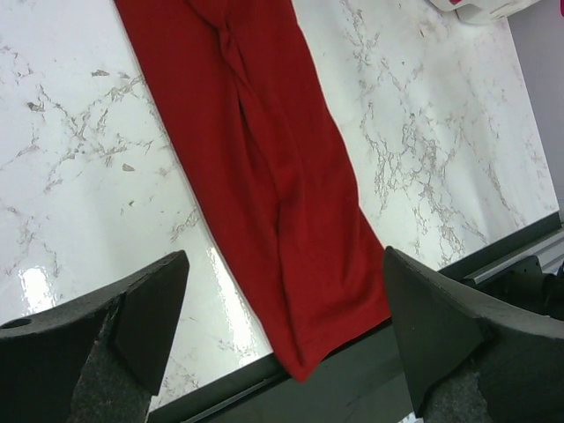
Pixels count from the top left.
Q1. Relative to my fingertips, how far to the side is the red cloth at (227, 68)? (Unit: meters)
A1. 0.062 meters to the left

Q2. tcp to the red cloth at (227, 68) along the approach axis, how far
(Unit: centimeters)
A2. 27.7 centimeters

